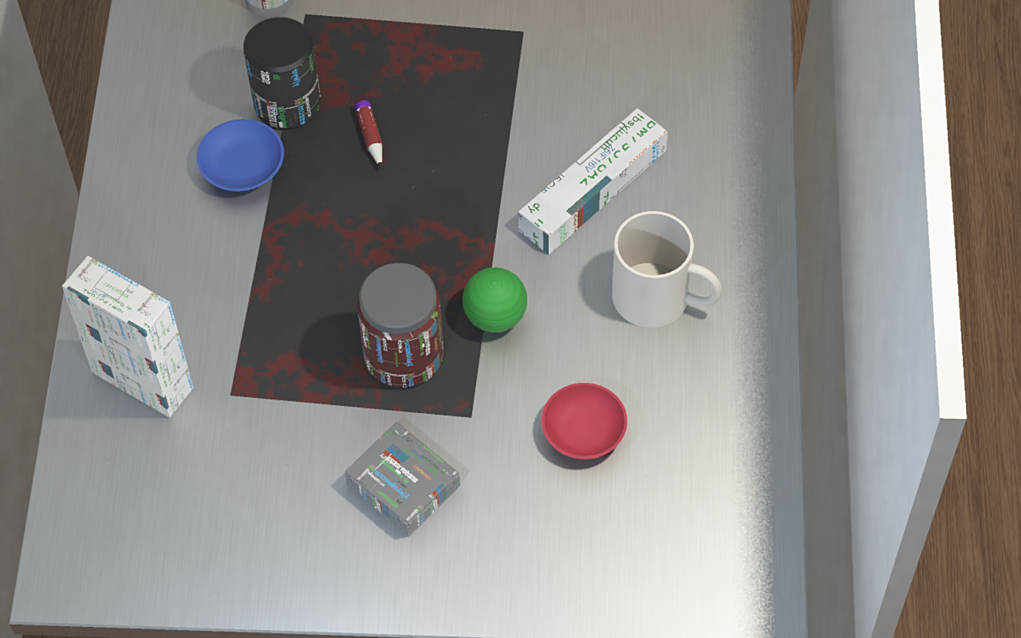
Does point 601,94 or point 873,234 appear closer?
point 873,234

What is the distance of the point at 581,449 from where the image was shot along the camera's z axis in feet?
7.527

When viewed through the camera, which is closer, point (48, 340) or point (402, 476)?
point (402, 476)

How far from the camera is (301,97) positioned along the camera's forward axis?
2.460 m

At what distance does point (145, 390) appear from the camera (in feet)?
7.545

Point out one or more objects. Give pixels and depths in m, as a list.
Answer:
- box (592, 181): 2.417 m
- marker (369, 130): 2.479 m

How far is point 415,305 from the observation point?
88.38 inches

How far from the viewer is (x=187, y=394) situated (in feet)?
7.655

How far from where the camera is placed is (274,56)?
2.416 meters

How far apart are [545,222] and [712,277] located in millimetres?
196

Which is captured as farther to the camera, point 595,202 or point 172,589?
point 595,202

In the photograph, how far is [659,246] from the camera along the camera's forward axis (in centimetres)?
237.6

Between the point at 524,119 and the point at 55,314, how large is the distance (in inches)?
39.44

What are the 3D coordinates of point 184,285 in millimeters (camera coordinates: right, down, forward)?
(-342, -36, 2404)

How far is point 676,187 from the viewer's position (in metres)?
2.458

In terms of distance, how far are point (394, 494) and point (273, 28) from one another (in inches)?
21.08

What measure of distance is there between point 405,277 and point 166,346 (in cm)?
24.3

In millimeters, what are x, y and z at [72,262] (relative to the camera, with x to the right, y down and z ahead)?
(-463, -59, 2419)
